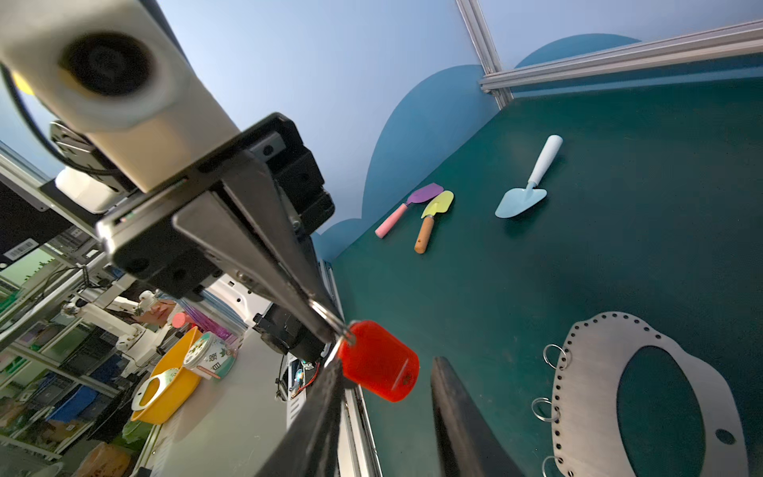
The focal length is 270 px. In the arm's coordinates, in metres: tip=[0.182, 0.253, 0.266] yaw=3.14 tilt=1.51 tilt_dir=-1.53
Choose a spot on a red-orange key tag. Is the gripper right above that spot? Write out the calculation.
Red-orange key tag: at (380, 363)
Going straight down, the gripper lands at: (403, 391)
Gap right in the image: about -0.003 m
Gap up in the image: about 0.006 m
Image right, in the arm's axes = (cos(yaw), sin(yaw)) = (cos(3.14), sin(3.14)) = (-1.000, 0.002)
Image up, in the arm's axes = (-sin(yaw), cos(yaw)) = (-0.002, -1.000)
Move = gap right * image right + gap up * image up = -0.003 * (-1.000, 0.002) + 0.006 * (-0.002, -1.000) = (0.003, -0.006) m
Target = tip + move = (0.182, 0.253) + (0.003, -0.006) = (0.185, 0.247) m
Distance to move = sqrt(0.003^2 + (-0.006)^2) = 0.007 m
Lined up (within 0.02 m)? 0.007 < 0.02, so yes
